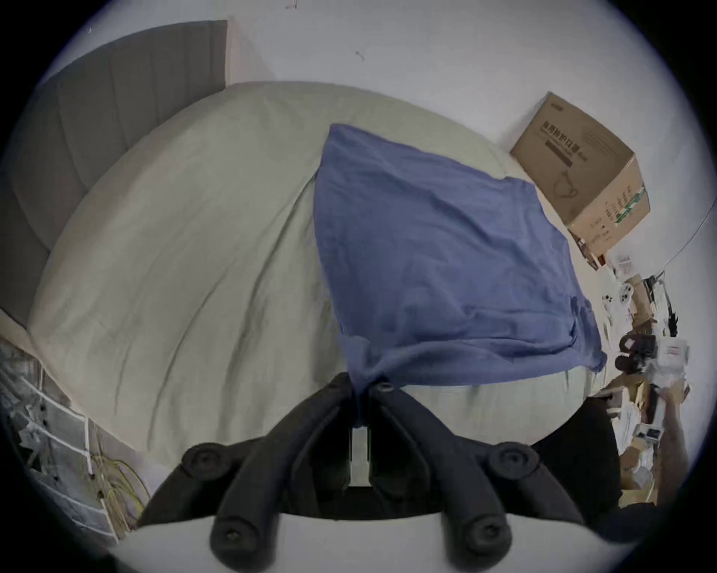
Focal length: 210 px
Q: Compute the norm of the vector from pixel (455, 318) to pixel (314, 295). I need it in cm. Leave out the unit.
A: 14.5
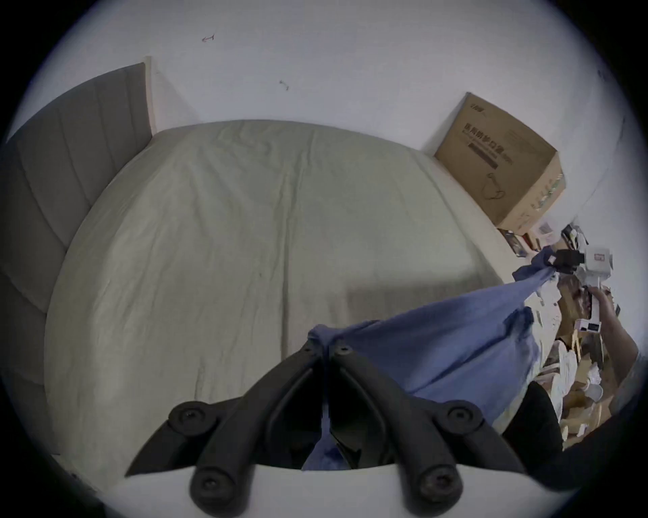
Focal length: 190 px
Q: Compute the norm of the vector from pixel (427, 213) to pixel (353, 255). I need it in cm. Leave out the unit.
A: 31.0
